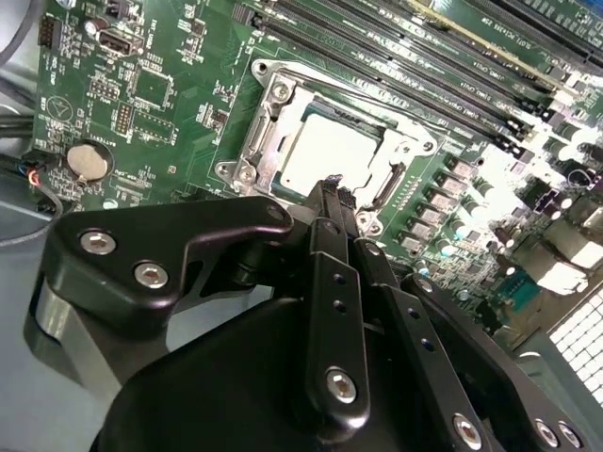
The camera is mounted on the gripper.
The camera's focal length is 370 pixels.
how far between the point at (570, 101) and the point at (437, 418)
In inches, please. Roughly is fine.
7

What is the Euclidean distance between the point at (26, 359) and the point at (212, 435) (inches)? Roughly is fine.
5

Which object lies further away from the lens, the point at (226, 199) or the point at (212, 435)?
point at (226, 199)

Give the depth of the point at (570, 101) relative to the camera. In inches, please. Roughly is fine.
7

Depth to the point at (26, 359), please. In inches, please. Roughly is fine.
6

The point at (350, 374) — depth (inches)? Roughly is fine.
3

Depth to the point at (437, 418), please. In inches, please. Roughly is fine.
3

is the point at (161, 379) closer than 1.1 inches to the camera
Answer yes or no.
No

